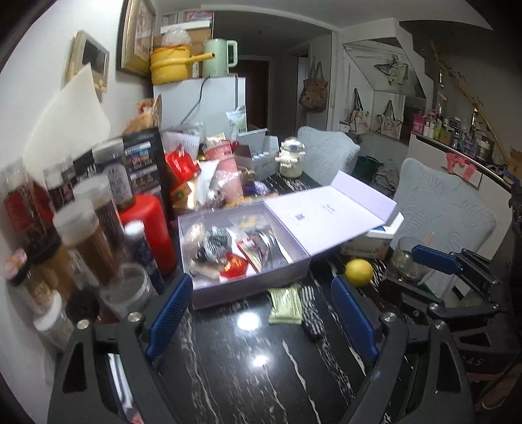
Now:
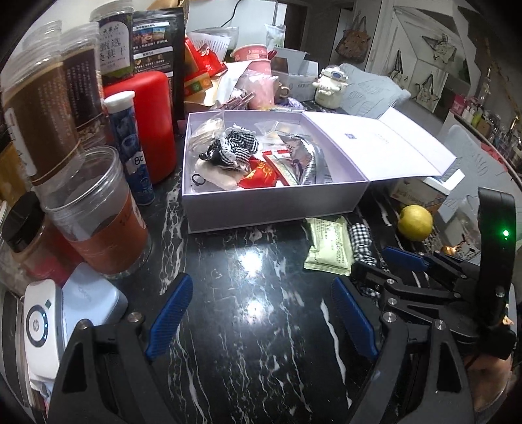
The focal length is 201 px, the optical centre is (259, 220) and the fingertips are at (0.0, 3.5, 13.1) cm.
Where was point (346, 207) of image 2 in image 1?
[299, 275]
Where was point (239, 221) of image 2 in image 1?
[225, 298]
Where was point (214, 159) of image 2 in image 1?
[202, 259]
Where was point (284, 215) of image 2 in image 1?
[254, 289]
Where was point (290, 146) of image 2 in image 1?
[253, 239]
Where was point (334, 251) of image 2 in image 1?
[288, 309]
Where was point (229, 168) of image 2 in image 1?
[213, 263]
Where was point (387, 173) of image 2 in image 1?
[331, 241]
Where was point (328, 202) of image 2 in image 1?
[283, 276]
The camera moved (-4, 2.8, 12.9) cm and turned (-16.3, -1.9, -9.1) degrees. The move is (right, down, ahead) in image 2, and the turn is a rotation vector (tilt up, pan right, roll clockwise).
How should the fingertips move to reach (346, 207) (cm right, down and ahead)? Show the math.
Match in image 1: (299, 275)
Lens distortion: too large to triangulate
Depth by eye ≈ 26.0 cm
Right of the camera ≈ 12.0 cm
Down from the camera ≈ -1.8 cm
From the fingertips = (right, down, depth) - fingertips = (12.0, -1.8, 26.0) - (0.0, 3.5, 13.1) = (12.0, -5.3, 12.9) cm
Would the fingertips close on that exact spot? no
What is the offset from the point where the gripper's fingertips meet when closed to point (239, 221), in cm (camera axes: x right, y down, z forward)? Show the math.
Match in image 1: (225, 298)
Lens distortion: too large to triangulate
Depth by eye ≈ 22.4 cm
Right of the camera = (x - centre x) × depth / focal length = (239 - 259) × 22.4 / 201 = -2.2 cm
Down from the camera = (y - centre y) × depth / focal length = (221 - 220) × 22.4 / 201 = 0.1 cm
From the fingertips = (right, down, depth) - fingertips = (-2.2, 0.1, 22.4) - (0.0, 3.5, 13.1) = (-2.2, -3.4, 9.3) cm
Would the fingertips close on that exact spot? no
